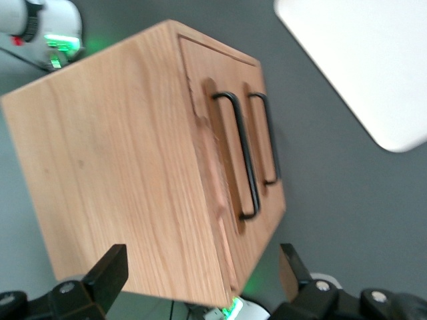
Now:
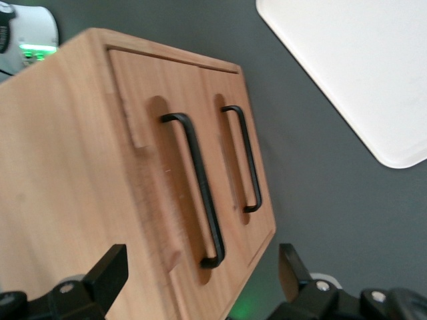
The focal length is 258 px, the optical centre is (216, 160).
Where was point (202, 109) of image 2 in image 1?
[235, 94]
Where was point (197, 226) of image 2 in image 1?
[235, 188]
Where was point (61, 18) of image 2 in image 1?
[85, 11]
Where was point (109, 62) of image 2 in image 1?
[180, 47]
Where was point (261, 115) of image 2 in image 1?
[275, 104]
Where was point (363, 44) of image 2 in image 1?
[368, 44]
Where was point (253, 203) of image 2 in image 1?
[272, 178]
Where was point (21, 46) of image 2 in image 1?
[46, 36]
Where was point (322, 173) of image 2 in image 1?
[329, 156]
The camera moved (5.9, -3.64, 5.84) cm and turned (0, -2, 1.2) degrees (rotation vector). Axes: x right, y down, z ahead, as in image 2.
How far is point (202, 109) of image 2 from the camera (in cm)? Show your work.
Match in image 1: (235, 94)
Lens distortion: small
Corrected for the turn = (235, 94) rotated by (0, 2, -1.2) degrees = (243, 93)
Shift in x = 243 - 202 = 41 px
Pixels from centre = 243 - 216 = 27 px
Depth = (focal length · move right - pixels from centre · move ahead) / shift = (258 · 5.9 - 27 · 5.84) / 41 = (1522.2 - 157.68) / 41 = 1364.52 / 41 = 33.3 cm
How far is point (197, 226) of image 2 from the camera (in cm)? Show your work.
Match in image 1: (235, 188)
Lens distortion: small
Corrected for the turn = (235, 188) rotated by (0, 2, -1.2) degrees = (245, 188)
Shift in x = 245 - 197 = 48 px
Pixels from centre = 245 - 216 = 29 px
Depth = (focal length · move right - pixels from centre · move ahead) / shift = (258 · 5.9 - 29 · 5.84) / 48 = (1522.2 - 169.36) / 48 = 1352.84 / 48 = 28.2 cm
